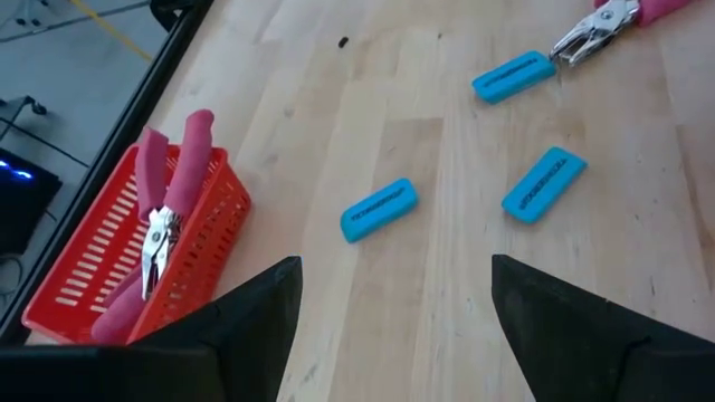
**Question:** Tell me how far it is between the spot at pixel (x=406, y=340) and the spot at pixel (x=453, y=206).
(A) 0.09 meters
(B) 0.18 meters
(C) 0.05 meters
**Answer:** A

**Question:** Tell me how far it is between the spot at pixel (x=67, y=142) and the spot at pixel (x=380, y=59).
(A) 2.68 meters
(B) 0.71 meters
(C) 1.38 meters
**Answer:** A

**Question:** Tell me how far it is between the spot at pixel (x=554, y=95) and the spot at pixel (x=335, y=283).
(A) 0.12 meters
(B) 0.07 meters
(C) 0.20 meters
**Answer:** C

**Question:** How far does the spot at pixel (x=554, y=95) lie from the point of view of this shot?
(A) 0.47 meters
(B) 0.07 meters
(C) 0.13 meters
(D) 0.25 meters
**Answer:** D

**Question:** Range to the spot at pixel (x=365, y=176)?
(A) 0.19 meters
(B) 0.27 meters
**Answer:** B

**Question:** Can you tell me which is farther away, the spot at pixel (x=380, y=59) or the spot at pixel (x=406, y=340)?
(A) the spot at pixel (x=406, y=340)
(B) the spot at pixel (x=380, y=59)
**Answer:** B

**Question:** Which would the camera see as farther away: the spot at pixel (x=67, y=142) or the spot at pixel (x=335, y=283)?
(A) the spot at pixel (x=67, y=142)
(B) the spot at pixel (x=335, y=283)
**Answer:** A

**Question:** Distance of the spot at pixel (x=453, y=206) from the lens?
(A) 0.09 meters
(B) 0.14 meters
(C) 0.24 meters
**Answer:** C

